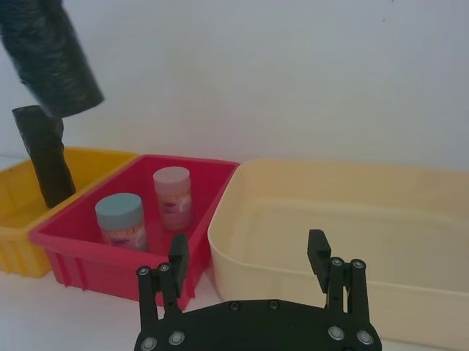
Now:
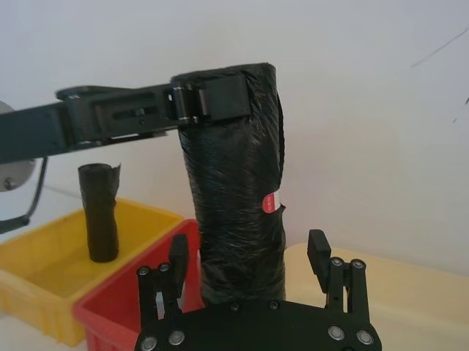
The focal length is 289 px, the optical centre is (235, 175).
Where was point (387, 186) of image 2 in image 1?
[327, 93]
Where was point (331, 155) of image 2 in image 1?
[273, 70]
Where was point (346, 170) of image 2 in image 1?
[289, 83]
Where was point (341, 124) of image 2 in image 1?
[279, 36]
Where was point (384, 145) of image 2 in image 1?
[321, 52]
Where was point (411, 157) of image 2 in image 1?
[346, 61]
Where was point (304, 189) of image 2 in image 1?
[252, 108]
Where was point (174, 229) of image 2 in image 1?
[129, 163]
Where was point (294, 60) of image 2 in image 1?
out of view
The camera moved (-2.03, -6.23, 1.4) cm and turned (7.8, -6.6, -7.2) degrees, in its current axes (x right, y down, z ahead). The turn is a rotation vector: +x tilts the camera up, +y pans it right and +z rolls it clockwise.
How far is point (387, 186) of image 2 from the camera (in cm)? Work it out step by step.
Match in image 1: (327, 93)
Lens distortion: small
Without the rotation = (327, 93) rotated by (-7.8, 6.6, 7.2) degrees = (370, 146)
Shift in y = 146 − 186 = -40 px
Pixels from centre = 146 − 175 = -29 px
Depth = (focal length × move down − pixels from centre × move ahead) / shift = (289 × (-6.23) − (-29) × 1.4) / (-40) = (-1800.47 − (-40.6)) / (-40) = -1759.87 / (-40) = 44.0 cm
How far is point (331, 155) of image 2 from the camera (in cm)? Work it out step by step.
Match in image 1: (273, 70)
Lens distortion: small
Without the rotation = (273, 70) rotated by (-7.8, 6.6, 7.2) degrees = (316, 118)
Shift in y = 118 − 155 = -37 px
Pixels from centre = 118 − 175 = -57 px
Depth = (focal length × move down − pixels from centre × move ahead) / shift = (289 × (-6.23) − (-57) × 1.4) / (-37) = (-1800.47 − (-79.8)) / (-37) = -1720.67 / (-37) = 46.5 cm
